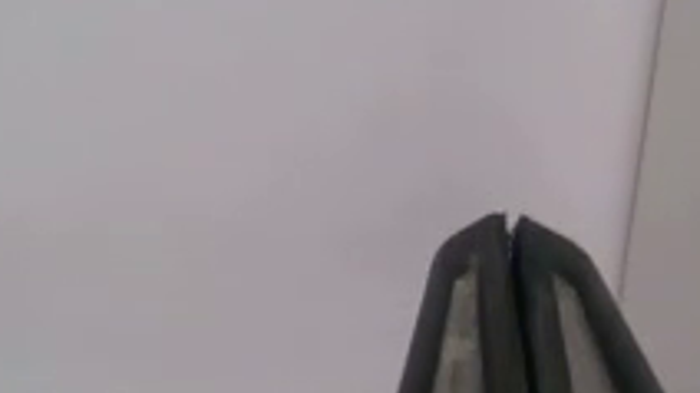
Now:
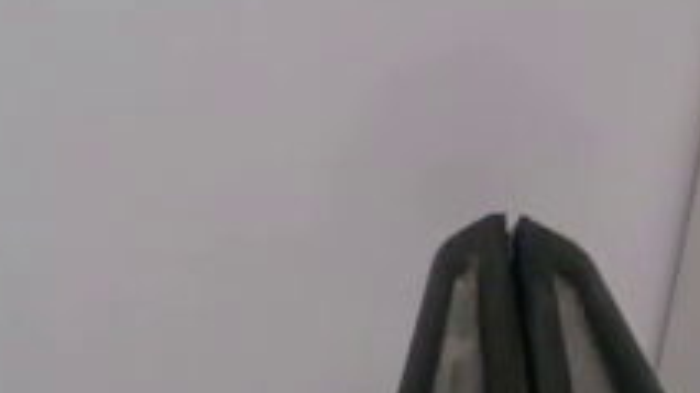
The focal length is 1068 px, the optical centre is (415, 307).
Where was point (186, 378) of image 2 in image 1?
[175, 136]
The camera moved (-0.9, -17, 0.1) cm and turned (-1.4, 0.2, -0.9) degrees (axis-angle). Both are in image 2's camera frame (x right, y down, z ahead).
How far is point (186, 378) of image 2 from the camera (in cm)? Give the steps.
In image 1: (175, 136)
Lens distortion: small
Corrected for the turn = (175, 136) rotated by (1.4, -0.2, 0.9) degrees = (173, 105)
Parallax in y = 105 − 378 = -273 px
Pixels from centre = 105 − 307 = -202 px
Depth = (focal length × move down − pixels from centre × move ahead) ÷ parallax = (1068 × (-17) − (-202) × 0.1) ÷ (-273) = (-18156 − (-20.2)) ÷ (-273) = -18135.8 ÷ (-273) = 66.4 cm
